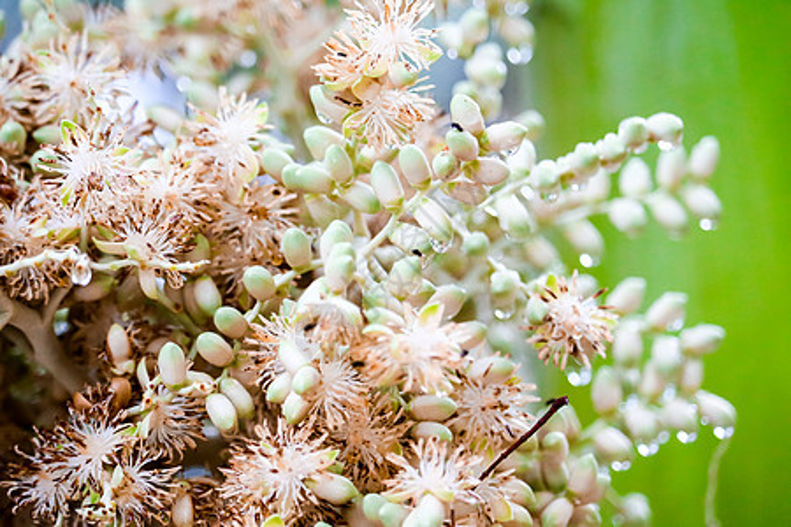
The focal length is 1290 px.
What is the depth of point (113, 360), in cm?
24.7
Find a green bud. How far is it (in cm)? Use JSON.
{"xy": [333, 489], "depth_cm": 23.0}
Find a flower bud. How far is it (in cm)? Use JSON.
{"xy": [702, 339], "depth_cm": 29.2}
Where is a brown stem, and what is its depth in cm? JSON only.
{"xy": [526, 434], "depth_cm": 23.8}
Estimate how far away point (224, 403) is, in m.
0.237
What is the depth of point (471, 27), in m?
0.289
